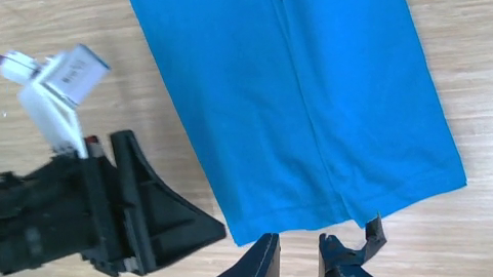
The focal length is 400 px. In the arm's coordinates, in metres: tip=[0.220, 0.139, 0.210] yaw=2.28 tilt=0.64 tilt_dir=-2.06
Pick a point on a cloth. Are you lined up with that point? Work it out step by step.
Cloth: at (288, 54)
Spot straight below the gripper: (364, 150)
Offset right in the picture ≈ -0.064 m
Offset up in the picture ≈ 0.076 m
Picture right, in the arm's axes = (cos(yaw), sin(yaw)) = (cos(2.28), sin(2.28)) = (-0.651, 0.759)
Picture up, in the arm's axes = (-sin(yaw), cos(yaw)) = (-0.759, -0.651)
Move = offset right * picture right + offset up * picture up = -0.064 * (-0.651, 0.759) + 0.076 * (-0.759, -0.651) = (-0.016, -0.098) m
Goal = tip + move = (0.220, 0.139) + (-0.016, -0.098) = (0.204, 0.041) m
Distance to move = sqrt((-0.016)^2 + (-0.098)^2) = 0.099 m
Lined up (within 0.02 m)? 0.099 >= 0.02, so no
